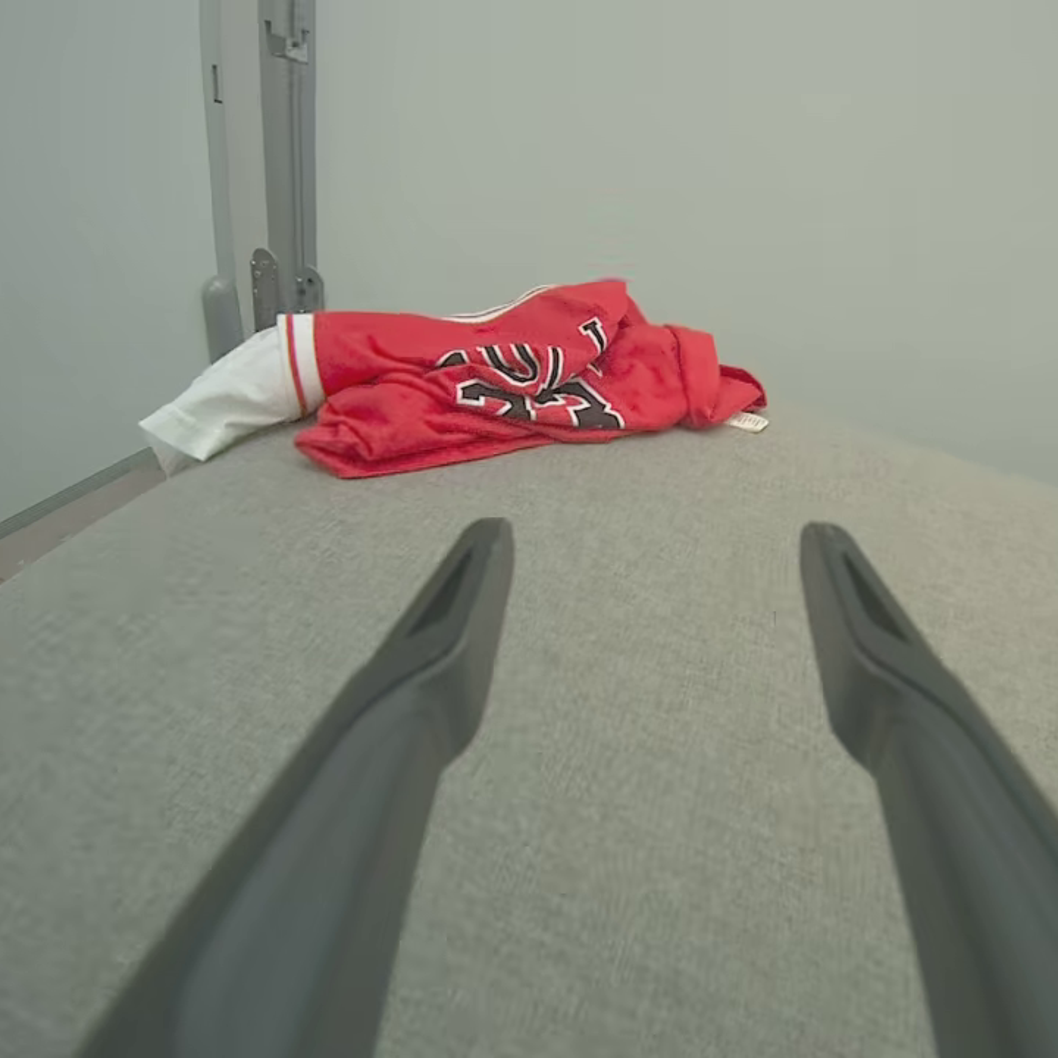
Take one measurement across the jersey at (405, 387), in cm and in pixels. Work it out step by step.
Actual size ≈ 31.7 cm
Opposite edges: (152, 415), (716, 354)
Size in pixels = √((716 − 152)² + (415 − 354)²) = 567 px
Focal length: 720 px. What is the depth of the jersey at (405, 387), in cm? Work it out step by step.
Depth = focal length × actual size / size in pixels = 720 × 31.7 / 567 = 40.3 cm
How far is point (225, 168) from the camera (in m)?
0.768
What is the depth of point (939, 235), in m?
0.729
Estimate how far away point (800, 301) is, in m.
0.796
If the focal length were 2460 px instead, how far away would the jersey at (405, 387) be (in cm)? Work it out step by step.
Depth = focal length × actual size / size in pixels = 2460 × 31.7 / 567 = 137.5 cm
